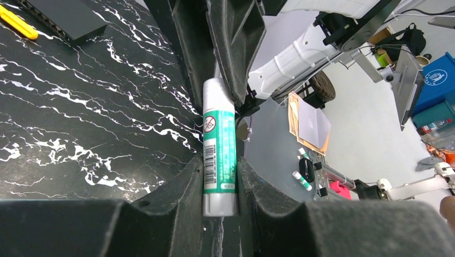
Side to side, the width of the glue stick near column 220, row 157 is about 2 centimeters.
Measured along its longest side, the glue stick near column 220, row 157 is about 8 centimeters.
